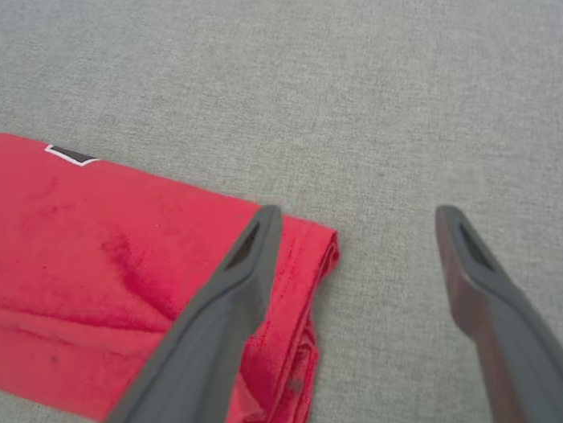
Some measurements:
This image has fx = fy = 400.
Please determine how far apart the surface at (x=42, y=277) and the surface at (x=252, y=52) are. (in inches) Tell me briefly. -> distance from the surface at (x=42, y=277) to the surface at (x=252, y=52) is roughly 7.3 in
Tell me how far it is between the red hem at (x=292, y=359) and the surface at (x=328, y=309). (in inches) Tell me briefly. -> The red hem at (x=292, y=359) and the surface at (x=328, y=309) sit about 1.2 in from each other.
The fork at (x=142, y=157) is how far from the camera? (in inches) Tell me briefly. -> I can't find the fork in this picture.
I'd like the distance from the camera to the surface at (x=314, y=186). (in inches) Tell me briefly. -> Relative to the camera, the surface at (x=314, y=186) sits at a depth of 8.8 in.
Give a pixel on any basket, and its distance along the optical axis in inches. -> I don't see the basket anywhere in the frame.
